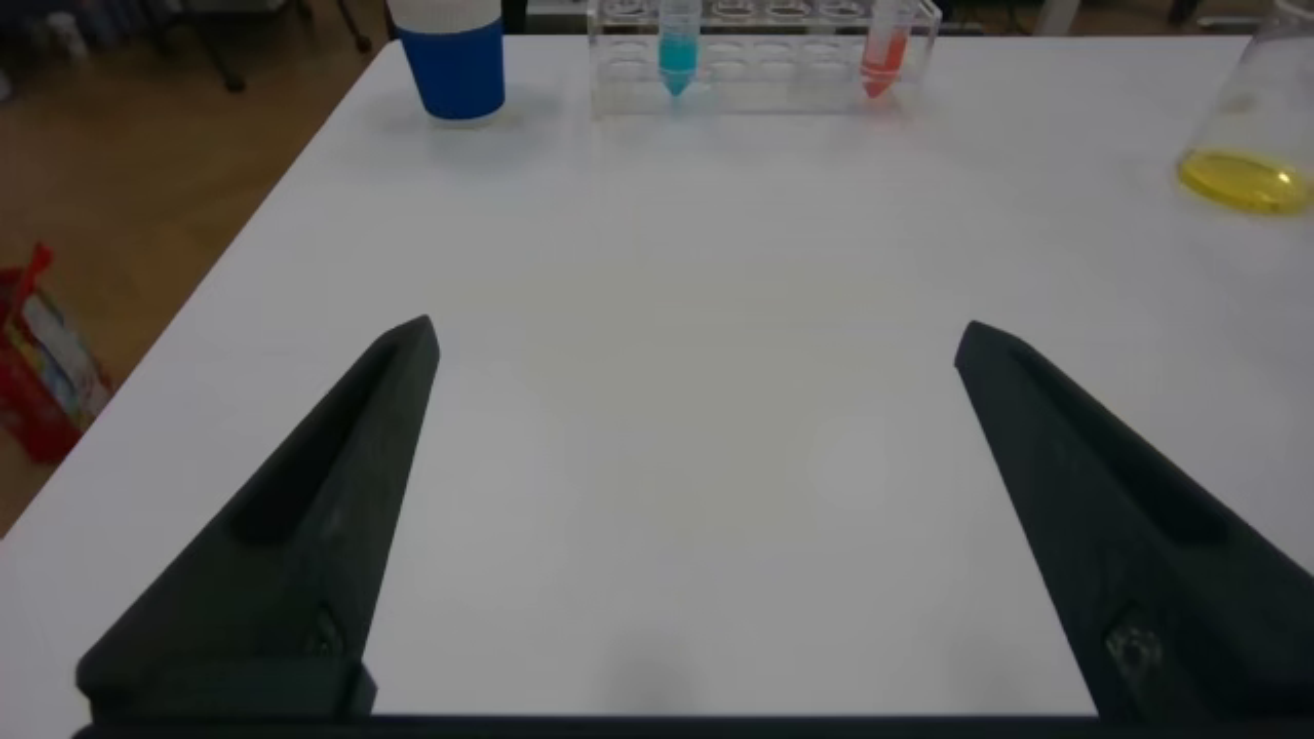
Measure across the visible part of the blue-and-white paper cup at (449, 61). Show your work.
True size ≈ 6.1 cm
Opposite edges: (409, 61), (501, 61)
Apparent size = 501 - 409 = 92 px
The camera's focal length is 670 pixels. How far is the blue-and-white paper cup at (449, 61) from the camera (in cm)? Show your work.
Depth = focal length × true size / apparent size = 670 × 6.1 / 92 = 44.4 cm
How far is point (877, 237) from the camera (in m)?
0.385
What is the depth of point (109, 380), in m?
1.244
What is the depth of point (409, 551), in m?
0.246
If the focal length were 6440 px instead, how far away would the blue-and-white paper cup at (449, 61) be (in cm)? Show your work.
Depth = focal length × true size / apparent size = 6440 × 6.1 / 92 = 427.0 cm
